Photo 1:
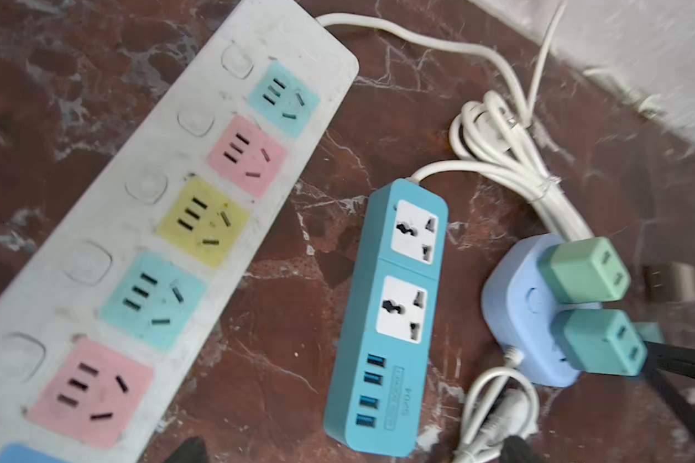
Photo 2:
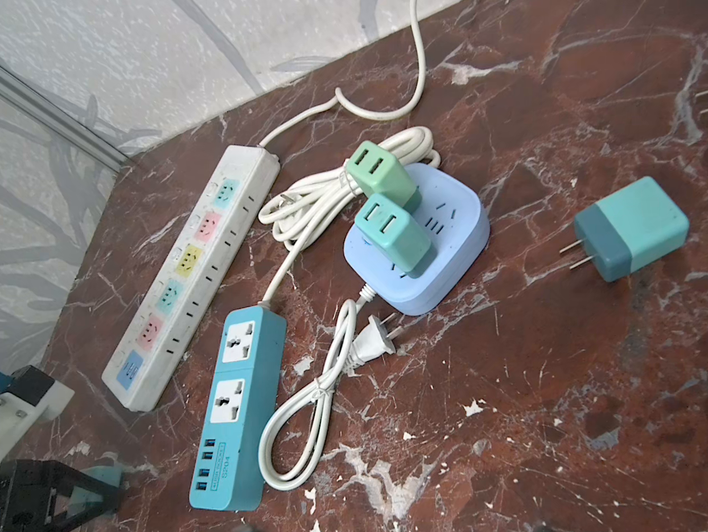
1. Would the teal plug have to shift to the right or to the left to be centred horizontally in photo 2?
left
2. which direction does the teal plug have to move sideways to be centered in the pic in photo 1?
left
